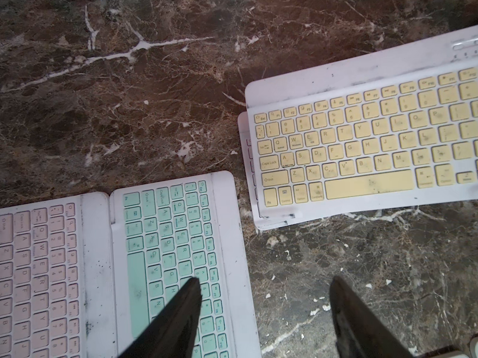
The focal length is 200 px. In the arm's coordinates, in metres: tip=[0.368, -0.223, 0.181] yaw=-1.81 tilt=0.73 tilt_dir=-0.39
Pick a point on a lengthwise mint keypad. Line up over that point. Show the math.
Lengthwise mint keypad: pixel (171, 245)
Spot straight below the gripper: (246, 251)
Offset right in the image ≈ -0.088 m
Offset up in the image ≈ 0.007 m
Image right, in the arm's axes = (cos(yaw), sin(yaw)) = (cos(-1.81), sin(-1.81)) = (-0.237, -0.972)
Image up, in the arm's axes = (-sin(yaw), cos(yaw)) = (0.972, -0.237)
Move = offset right × image right + offset up × image up = -0.088 × (-0.237, -0.972) + 0.007 × (0.972, -0.237) = (0.028, 0.084) m
Goal = tip + move = (0.368, -0.223) + (0.028, 0.084) = (0.396, -0.139) m
Length of the move = √(0.028² + 0.084²) = 0.089 m
Lined up before the move (within 0.02 m)? 0.089 ≥ 0.02, so no
